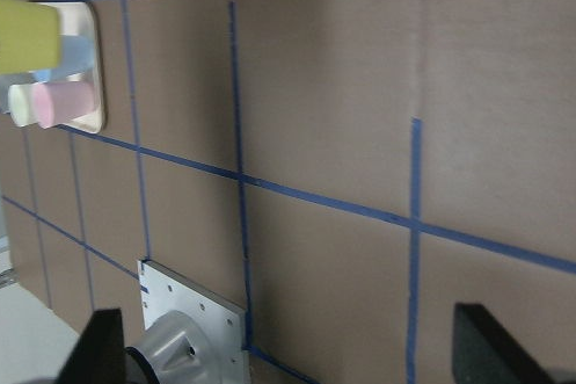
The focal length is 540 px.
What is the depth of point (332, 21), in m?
0.527
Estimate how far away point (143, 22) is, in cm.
76.8
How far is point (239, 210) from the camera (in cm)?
69.5
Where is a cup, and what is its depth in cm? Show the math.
Location: (60, 102)
Edge pixels: (34, 107), (93, 91)
Apparent span = √((93 - 34)² + (107 - 91)²) = 61 px
True span ≈ 9.7 cm
Distance from the camera = focal length · true span / apparent span = 540 · 9.7 / 61 = 85.9 cm
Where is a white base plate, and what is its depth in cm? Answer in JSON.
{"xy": [170, 291], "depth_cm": 84.9}
